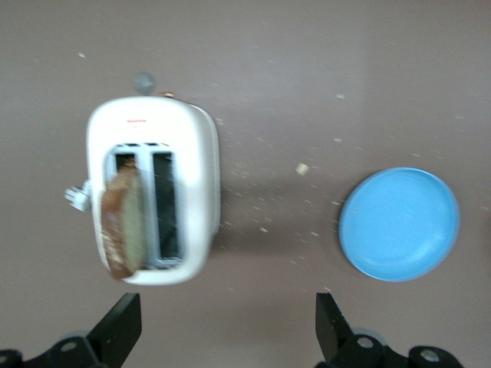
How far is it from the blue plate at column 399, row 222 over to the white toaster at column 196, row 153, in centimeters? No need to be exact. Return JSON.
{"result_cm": 38}
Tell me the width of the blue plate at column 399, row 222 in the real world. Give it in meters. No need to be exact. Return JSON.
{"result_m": 0.21}
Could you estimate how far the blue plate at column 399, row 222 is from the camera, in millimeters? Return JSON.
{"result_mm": 518}
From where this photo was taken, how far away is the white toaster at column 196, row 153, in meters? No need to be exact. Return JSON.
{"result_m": 0.34}
